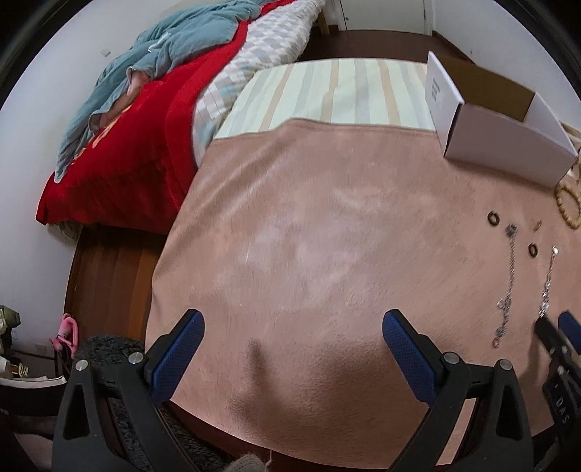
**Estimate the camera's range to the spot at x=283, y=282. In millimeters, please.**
172 mm or so.

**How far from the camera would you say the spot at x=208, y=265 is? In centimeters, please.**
19.4 cm, roughly.

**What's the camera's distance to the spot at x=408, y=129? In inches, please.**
Roughly 7.6 in.

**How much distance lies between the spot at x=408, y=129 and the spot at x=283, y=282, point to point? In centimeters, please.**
Approximately 20.5 cm.

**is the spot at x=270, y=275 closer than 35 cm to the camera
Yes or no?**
yes

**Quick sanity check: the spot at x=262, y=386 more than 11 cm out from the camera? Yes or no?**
yes

